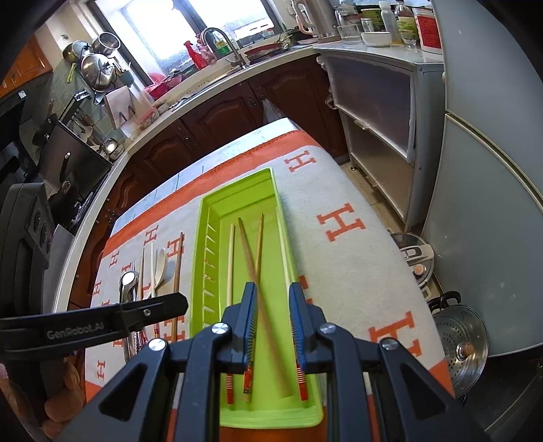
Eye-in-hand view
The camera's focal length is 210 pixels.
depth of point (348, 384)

0.05 metres

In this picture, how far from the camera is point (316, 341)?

0.08 metres

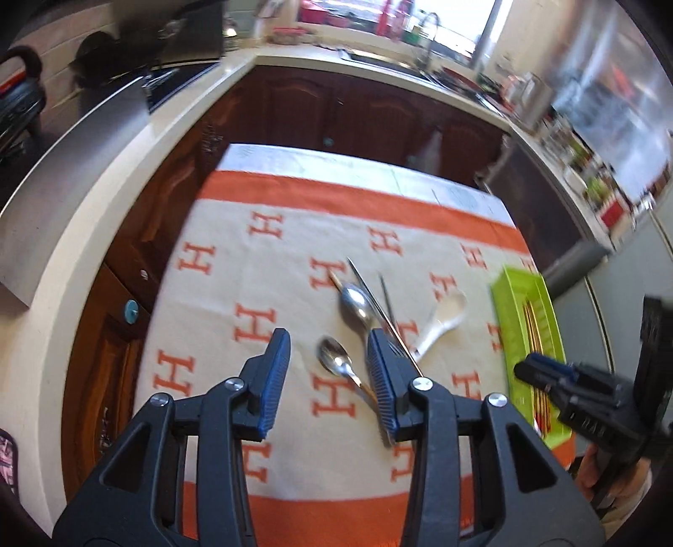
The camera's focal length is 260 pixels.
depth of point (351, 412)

0.24 metres

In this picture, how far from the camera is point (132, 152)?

0.26 metres

